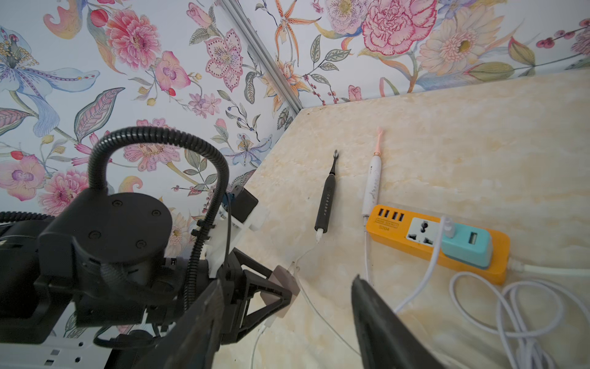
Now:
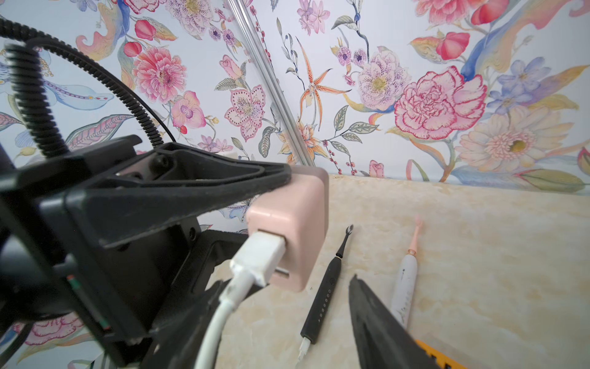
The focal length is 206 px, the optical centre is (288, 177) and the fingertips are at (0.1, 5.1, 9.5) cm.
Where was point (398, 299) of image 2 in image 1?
[369, 186]
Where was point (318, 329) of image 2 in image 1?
[327, 220]
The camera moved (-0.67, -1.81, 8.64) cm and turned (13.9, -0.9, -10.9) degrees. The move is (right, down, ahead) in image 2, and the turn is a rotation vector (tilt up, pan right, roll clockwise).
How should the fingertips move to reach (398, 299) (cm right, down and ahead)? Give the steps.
Match in image 1: (369, 186)
Lens distortion: small, but non-square pixels can throw off triangulation
Depth ≈ 28.3 cm
Right of the camera ≈ 15.1 cm
Down from the camera ≈ 15.7 cm
Offset = (right, down, depth) - fingertips = (15.1, 15.7, 28.3) - (0.1, 5.1, 9.5) = (15.0, 10.6, 18.8) cm
Would closing now pinch that exact spot? no
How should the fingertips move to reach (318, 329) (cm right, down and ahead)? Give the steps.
Match in image 1: (327, 220)
Lens distortion: small, but non-square pixels can throw off triangulation
Depth ≈ 29.9 cm
Right of the camera ≈ 4.4 cm
Down from the camera ≈ 20.6 cm
Offset = (right, down, depth) - fingertips = (4.4, 20.6, 29.9) - (0.1, 5.1, 9.5) = (4.3, 15.5, 20.4) cm
Would closing now pinch that exact spot? no
